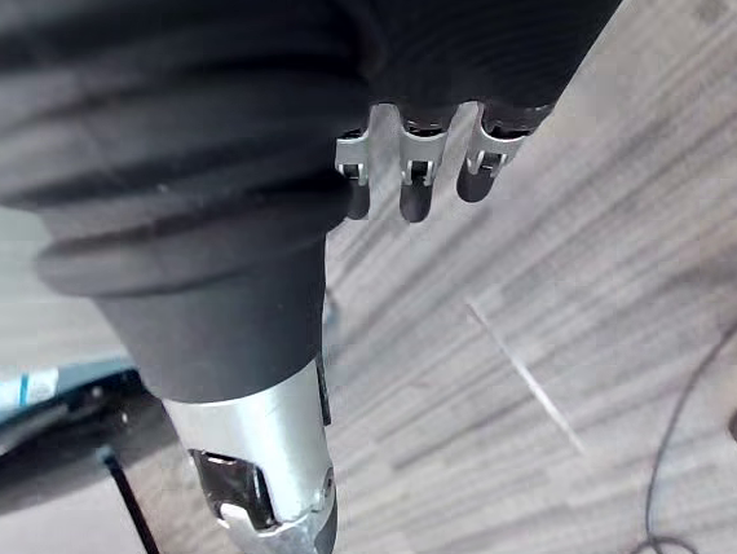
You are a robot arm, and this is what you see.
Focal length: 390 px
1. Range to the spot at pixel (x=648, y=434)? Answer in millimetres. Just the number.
562
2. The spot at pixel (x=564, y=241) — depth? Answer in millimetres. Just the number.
603
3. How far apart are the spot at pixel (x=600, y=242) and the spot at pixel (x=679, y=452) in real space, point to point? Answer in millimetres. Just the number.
312
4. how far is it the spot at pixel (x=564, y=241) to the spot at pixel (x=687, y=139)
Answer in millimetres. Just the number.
185
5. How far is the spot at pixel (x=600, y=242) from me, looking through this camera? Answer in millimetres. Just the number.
574
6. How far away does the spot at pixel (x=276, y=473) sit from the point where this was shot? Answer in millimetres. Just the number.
83
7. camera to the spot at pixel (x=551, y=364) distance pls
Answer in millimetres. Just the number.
633
